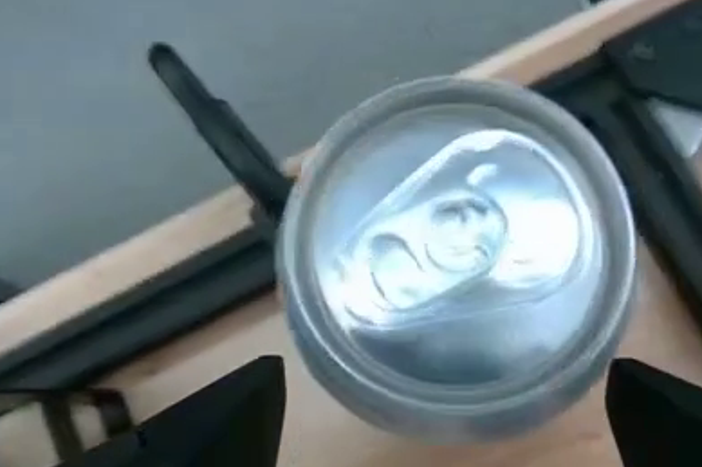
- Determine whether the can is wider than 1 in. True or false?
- True.
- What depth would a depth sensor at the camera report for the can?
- 4.3 in.
